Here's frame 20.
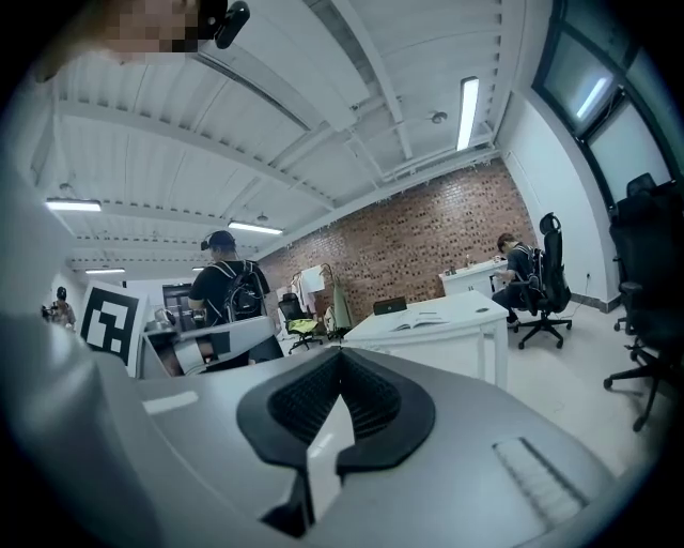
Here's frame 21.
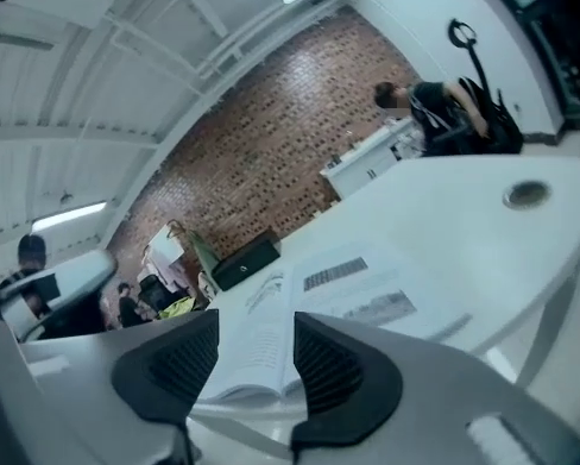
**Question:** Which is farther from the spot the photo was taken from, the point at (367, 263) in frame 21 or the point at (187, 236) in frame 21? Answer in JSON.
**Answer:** {"answer": "point at (187, 236) in frame 21"}

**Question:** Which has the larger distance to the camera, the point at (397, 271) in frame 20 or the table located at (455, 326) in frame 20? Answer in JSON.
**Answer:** {"answer": "point at (397, 271) in frame 20"}

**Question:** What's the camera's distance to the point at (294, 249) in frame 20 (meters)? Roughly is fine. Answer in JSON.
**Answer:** {"answer_m": 4.0}

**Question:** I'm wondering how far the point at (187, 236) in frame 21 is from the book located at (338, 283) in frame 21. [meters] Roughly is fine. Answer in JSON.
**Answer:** {"answer_m": 2.3}

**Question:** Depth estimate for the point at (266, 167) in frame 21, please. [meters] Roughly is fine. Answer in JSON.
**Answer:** {"answer_m": 2.1}

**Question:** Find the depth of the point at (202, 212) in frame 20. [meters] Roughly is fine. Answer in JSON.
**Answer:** {"answer_m": 2.3}

